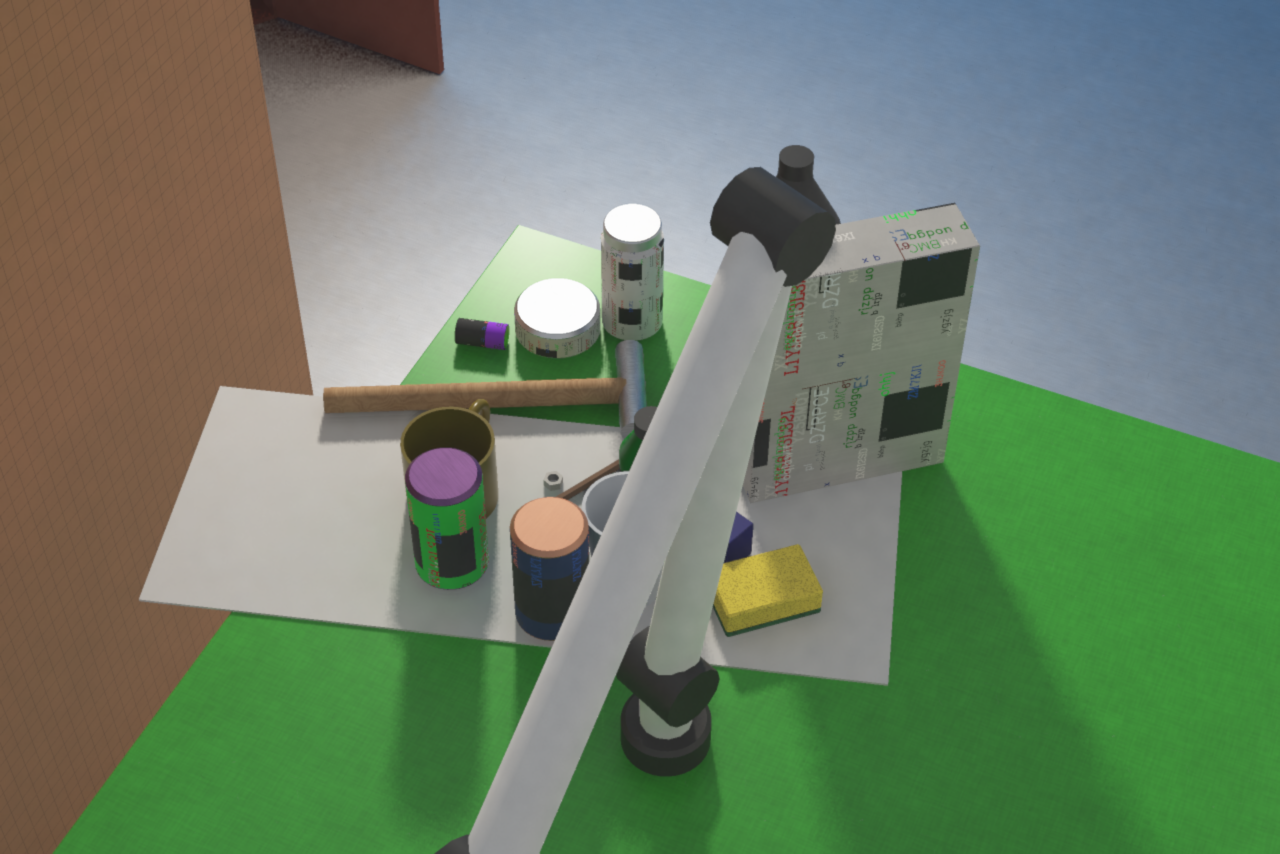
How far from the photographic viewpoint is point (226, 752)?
5.595ft

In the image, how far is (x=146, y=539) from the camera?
2263 mm

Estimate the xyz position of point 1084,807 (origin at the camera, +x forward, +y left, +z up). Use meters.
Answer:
(1.673, -0.362, -0.310)

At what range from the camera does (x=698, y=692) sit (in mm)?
1631

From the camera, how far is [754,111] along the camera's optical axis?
340.7 centimetres

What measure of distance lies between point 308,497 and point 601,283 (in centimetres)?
35.6

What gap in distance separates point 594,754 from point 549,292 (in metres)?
0.523

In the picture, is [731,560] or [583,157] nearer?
[731,560]

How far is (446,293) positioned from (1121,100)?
119.4 centimetres

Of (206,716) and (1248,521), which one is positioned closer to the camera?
(206,716)

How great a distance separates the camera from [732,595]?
1.778 metres

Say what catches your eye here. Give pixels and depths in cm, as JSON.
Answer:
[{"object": "box", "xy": [868, 356], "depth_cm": 178.6}, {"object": "can", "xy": [547, 562], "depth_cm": 169.8}]

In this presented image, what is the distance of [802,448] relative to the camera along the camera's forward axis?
1.852 metres

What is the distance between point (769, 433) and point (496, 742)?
1.199 ft

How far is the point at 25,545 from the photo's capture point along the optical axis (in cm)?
203.8

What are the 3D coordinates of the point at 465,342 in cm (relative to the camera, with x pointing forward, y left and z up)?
(201.8, 17.1, 8.3)

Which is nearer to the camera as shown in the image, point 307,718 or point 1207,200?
point 307,718

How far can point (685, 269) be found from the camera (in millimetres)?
3145
